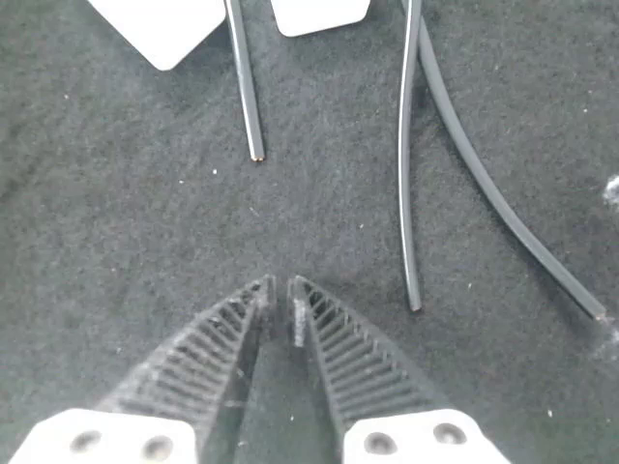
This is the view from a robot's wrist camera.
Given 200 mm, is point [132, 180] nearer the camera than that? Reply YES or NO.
YES.
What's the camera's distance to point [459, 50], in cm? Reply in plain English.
Measured from the camera, point [459, 50] is 15.1 cm away.
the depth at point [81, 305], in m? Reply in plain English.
The z-distance from the camera to point [81, 305] is 0.133 m.
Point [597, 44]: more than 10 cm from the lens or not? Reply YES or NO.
YES.
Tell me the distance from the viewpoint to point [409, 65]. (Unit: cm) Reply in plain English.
Measured from the camera, point [409, 65] is 14.6 cm away.
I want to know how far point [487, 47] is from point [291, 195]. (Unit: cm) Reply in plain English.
A straight line from point [487, 47] to point [291, 195] would be 8.5 cm long.
